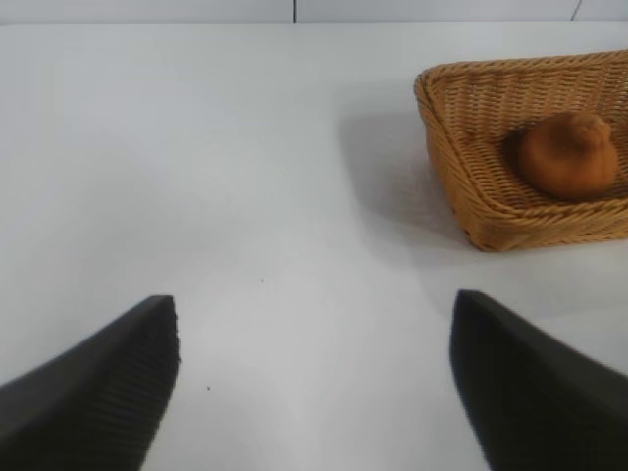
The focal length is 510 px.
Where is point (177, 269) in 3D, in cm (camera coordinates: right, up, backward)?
(-11.8, -3.9, -41.9)

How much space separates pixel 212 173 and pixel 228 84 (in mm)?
143

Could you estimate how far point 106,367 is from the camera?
86 millimetres

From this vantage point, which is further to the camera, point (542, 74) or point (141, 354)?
point (542, 74)

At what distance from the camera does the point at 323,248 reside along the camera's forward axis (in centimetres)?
44.1

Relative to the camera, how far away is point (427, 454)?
33.6 cm

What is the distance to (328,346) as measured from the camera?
0.382 meters

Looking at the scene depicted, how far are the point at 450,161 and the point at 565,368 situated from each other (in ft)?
1.129

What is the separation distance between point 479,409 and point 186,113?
0.499 metres

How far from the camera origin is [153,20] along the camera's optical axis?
656 millimetres

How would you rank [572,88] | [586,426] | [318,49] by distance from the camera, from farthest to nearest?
[318,49] > [572,88] > [586,426]

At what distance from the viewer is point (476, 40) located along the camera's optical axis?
67.0cm

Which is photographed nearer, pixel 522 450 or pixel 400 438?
pixel 522 450

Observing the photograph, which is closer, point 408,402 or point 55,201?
point 408,402

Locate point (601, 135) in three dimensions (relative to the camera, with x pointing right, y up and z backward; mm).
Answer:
(240, 74, -437)

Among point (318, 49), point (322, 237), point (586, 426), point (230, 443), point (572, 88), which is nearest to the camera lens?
point (586, 426)

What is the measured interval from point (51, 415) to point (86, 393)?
1.0cm

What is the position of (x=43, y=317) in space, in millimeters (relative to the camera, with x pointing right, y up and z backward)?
(-208, -72, -385)

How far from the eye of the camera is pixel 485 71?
0.479 meters

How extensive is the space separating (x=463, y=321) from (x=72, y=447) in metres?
0.081

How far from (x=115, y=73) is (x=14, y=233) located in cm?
23.7

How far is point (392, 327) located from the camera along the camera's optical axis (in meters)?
0.396

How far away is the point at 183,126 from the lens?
0.533m
